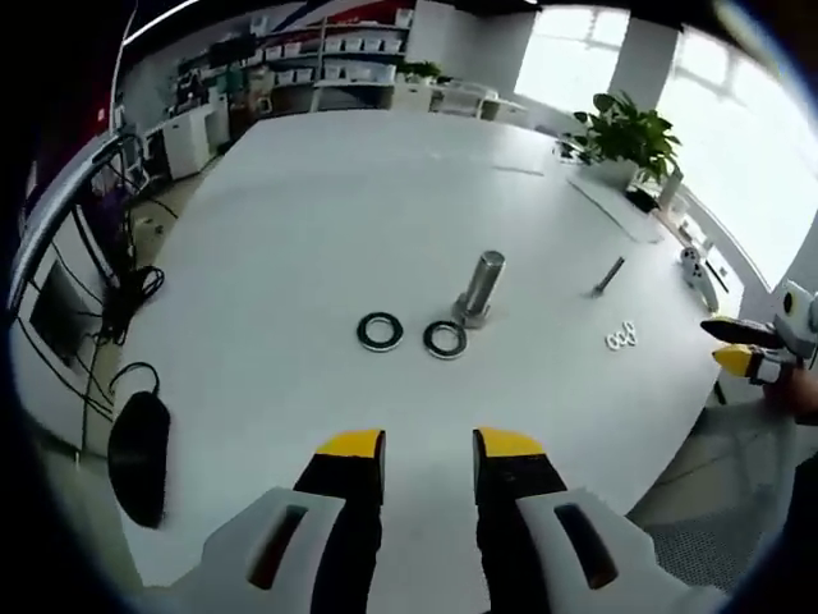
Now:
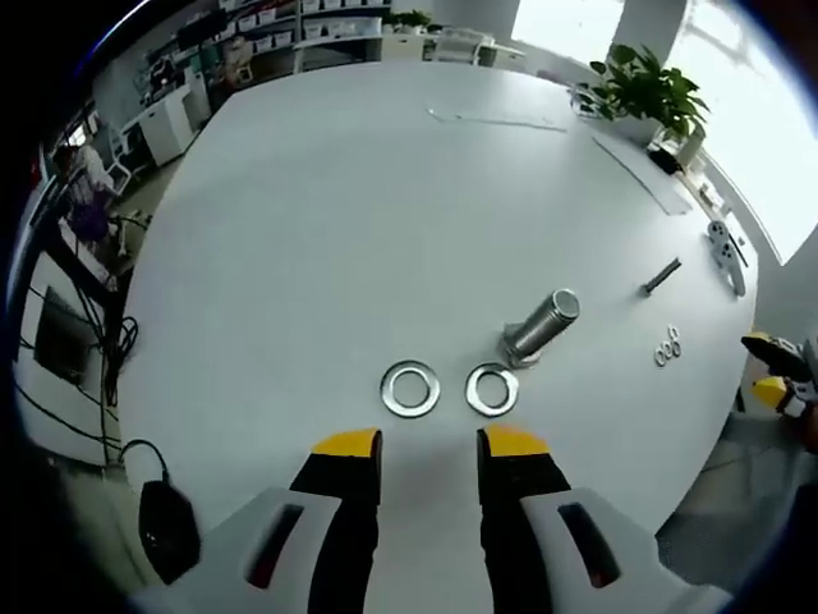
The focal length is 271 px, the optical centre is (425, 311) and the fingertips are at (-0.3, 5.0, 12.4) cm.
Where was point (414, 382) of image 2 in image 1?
[384, 328]
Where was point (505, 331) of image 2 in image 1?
[459, 299]
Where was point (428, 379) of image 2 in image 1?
[395, 326]
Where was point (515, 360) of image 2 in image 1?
[467, 320]
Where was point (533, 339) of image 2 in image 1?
[478, 297]
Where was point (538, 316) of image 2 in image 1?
[478, 275]
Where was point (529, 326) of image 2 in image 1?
[473, 287]
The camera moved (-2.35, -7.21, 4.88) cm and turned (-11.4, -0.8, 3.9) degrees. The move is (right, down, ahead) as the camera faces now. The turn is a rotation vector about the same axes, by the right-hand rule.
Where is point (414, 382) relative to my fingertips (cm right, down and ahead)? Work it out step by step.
Match in image 1: (384, 328)
Lens distortion: small
With the camera's turn undone = (384, 328) rotated by (11.4, 0.8, -3.9) degrees = (387, 277)
Shift in y = 277 - 382 = -105 px
Pixels from centre = 277 - 311 = -34 px
Depth = (focal length * move down - pixels from centre * move ahead) / shift = (271 * (-7.21) - (-34) * 4.88) / (-105) = (-1953.91 - (-165.92)) / (-105) = -1787.99 / (-105) = 17.0 cm
Right of the camera = (x - centre x) * depth / focal length = (414 - 425) * 17.0 / 271 = -0.7 cm
Down from the camera = (y - centre y) * depth / focal length = (382 - 311) * 17.0 / 271 = 4.5 cm
Offset = (right, down, depth) - fingertips = (-0.7, 4.5, 17.0) - (-0.3, 5.0, 12.4) = (-0.4, -0.5, 4.6) cm
Between the fingers? no
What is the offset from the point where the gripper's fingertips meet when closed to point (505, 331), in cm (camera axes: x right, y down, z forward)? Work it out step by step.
Match in image 1: (459, 299)
Lens distortion: small
With the camera's turn undone = (459, 299) rotated by (11.4, 0.8, -3.9) degrees = (461, 241)
Shift in y = 241 - 331 = -90 px
Pixels from centre = 241 - 311 = -70 px
Depth = (focal length * move down - pixels from centre * move ahead) / shift = (271 * (-7.21) - (-70) * 4.88) / (-90) = (-1953.91 - (-341.6)) / (-90) = -1612.31 / (-90) = 17.9 cm
Right of the camera = (x - centre x) * depth / focal length = (505 - 425) * 17.9 / 271 = 5.3 cm
Down from the camera = (y - centre y) * depth / focal length = (331 - 311) * 17.9 / 271 = 1.3 cm
Offset = (right, down, depth) - fingertips = (5.3, 1.3, 17.9) - (-0.3, 5.0, 12.4) = (5.6, -3.7, 5.5) cm
Between the fingers? no
